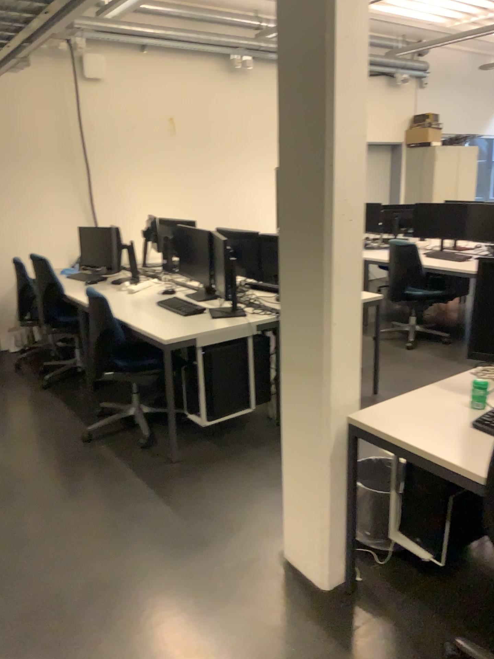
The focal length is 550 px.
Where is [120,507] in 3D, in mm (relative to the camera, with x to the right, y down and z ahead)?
(-611, 865, 2690)

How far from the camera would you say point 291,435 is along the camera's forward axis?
2141 millimetres

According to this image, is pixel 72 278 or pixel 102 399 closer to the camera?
pixel 102 399

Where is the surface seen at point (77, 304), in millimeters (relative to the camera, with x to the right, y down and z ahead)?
(-1310, -196, 4258)

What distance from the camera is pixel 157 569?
2262mm

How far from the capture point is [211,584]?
217 cm

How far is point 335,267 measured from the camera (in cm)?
180

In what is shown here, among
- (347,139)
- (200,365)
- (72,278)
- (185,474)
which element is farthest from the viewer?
(72,278)

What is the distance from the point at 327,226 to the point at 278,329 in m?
0.48

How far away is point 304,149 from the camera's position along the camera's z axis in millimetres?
1799

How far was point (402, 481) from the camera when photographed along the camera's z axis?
2145 millimetres

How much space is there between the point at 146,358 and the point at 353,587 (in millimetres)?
1876

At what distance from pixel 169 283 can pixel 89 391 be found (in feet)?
3.48

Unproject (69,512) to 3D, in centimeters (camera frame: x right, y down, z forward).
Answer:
(-85, 88, 266)

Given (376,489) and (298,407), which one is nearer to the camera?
(298,407)

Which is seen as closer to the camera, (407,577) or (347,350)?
(347,350)

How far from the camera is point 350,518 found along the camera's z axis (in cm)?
210

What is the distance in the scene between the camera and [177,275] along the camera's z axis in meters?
4.62

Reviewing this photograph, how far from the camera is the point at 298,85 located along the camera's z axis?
1.76 m

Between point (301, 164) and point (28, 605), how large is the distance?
190 cm

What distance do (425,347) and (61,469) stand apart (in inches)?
127

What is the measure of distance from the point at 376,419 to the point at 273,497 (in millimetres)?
1053

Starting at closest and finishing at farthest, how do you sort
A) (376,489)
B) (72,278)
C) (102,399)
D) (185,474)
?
(376,489) → (185,474) → (102,399) → (72,278)
